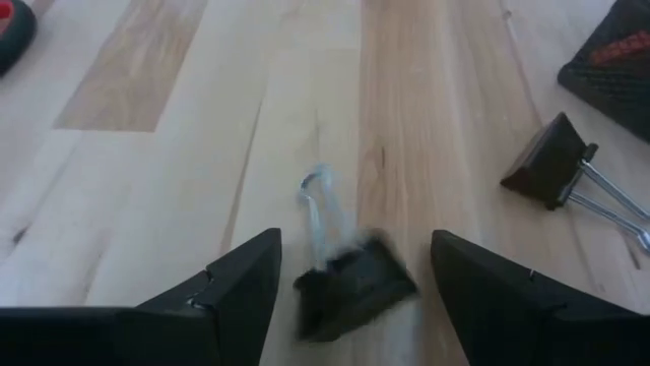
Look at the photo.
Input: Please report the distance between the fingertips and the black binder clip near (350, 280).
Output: 0.016m
